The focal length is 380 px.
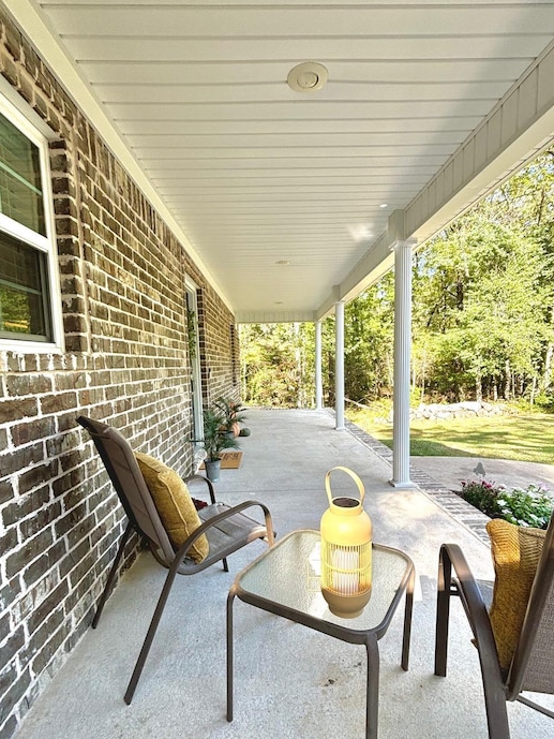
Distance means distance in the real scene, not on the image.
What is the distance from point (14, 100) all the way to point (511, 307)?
42.6 ft

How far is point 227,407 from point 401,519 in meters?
4.07

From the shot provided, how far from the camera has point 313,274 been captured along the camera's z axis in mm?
6654

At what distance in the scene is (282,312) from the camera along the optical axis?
11141mm

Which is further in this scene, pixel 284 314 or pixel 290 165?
pixel 284 314

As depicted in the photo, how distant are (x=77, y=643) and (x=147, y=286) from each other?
2.37m

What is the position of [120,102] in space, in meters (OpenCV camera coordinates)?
(-0.85, -1.44, 2.21)

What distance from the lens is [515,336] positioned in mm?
11466

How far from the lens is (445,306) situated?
13309 mm

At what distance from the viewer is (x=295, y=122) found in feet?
7.95

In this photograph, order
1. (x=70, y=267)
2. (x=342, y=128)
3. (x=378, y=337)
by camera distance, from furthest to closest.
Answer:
1. (x=378, y=337)
2. (x=342, y=128)
3. (x=70, y=267)

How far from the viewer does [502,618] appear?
100cm

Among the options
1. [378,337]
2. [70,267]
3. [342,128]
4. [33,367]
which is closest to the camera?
[33,367]

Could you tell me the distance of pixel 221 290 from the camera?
775cm

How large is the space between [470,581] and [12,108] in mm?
2449

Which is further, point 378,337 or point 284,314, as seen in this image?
point 378,337

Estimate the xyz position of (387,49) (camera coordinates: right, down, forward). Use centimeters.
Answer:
(51, -146, 189)

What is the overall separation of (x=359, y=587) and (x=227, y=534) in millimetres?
839

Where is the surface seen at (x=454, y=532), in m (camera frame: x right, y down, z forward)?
(1.34, 1.24, 2.72)

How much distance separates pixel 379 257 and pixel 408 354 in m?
1.44

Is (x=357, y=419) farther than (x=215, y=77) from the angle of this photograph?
Yes

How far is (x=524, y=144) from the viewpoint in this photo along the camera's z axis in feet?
7.51

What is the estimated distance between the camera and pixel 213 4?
5.45 feet
